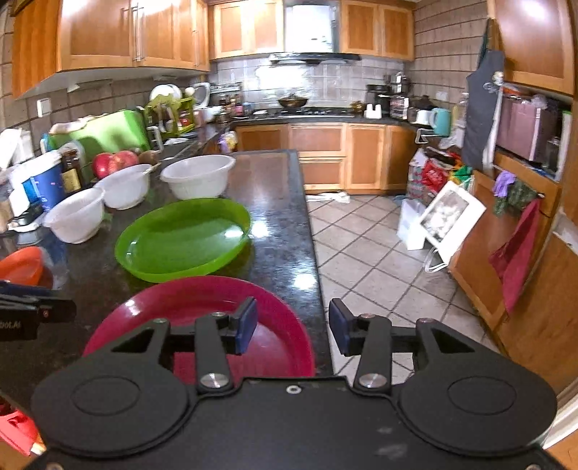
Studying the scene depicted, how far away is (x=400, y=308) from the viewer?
4.972ft

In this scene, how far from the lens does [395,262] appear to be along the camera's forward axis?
1894 millimetres

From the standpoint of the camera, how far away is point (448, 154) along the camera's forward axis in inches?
64.37

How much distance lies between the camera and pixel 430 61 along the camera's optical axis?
197.6cm

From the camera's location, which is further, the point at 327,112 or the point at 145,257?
the point at 327,112

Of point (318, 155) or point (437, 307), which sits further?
point (318, 155)

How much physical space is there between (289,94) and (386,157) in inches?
52.26

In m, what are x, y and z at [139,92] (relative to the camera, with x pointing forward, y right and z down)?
(1.603, -1.204, -1.127)

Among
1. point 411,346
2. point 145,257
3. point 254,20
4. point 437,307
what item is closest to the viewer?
point 411,346

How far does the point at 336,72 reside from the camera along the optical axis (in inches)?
105.08

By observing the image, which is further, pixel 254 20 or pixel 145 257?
pixel 254 20

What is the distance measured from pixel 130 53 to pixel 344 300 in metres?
1.859

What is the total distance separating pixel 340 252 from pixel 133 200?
172.2 centimetres

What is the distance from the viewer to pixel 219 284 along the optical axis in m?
0.233

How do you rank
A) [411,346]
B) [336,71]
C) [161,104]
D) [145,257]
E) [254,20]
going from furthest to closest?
[336,71] → [254,20] → [161,104] → [145,257] → [411,346]

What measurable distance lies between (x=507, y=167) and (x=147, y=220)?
1475 millimetres

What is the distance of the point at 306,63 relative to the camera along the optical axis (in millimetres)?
2537

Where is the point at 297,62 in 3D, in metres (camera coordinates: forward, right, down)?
(2.475, 0.025, -1.897)

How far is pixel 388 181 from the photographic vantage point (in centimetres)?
280.1

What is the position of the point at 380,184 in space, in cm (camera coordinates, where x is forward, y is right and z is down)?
(282.2, 93.2, -59.0)

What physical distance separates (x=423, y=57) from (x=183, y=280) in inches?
118.35

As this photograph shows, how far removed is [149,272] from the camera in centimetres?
28.4

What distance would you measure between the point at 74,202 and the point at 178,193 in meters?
0.216
